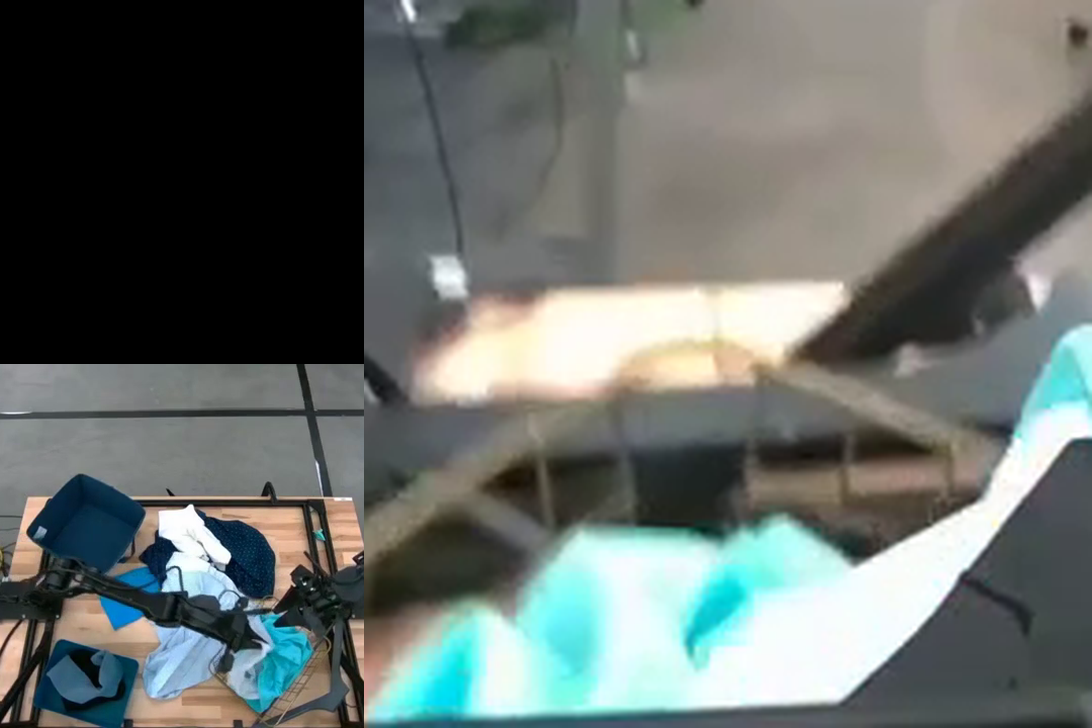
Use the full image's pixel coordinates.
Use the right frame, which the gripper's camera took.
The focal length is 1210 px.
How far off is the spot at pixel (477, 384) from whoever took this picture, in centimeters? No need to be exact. 52 cm
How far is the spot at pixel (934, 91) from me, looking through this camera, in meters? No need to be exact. 3.06 m
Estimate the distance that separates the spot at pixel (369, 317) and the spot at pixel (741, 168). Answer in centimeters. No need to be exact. 220 cm
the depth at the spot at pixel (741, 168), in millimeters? 2641 mm
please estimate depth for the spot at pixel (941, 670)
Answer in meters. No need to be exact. 0.07 m
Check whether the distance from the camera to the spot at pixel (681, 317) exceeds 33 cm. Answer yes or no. yes
